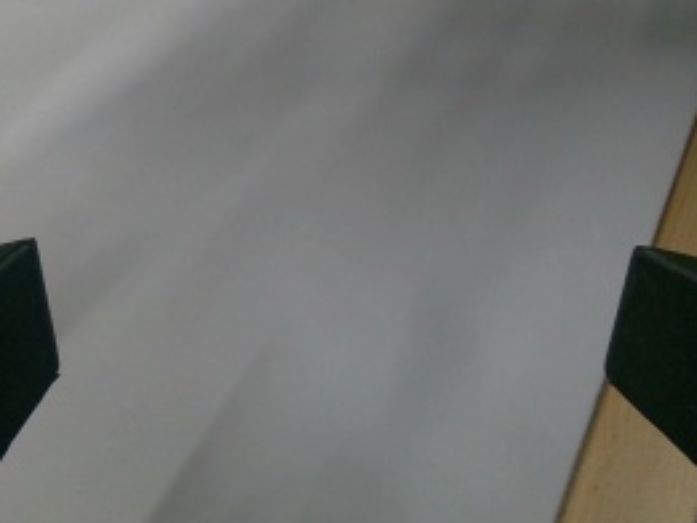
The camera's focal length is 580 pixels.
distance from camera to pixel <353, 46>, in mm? 234 mm.
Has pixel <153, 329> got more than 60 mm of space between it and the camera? Yes.
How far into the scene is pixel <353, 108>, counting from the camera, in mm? 212 mm.
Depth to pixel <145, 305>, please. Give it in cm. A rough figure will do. 16 cm.
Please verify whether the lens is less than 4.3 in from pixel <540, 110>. No.
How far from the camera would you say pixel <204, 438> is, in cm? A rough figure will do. 14 cm.
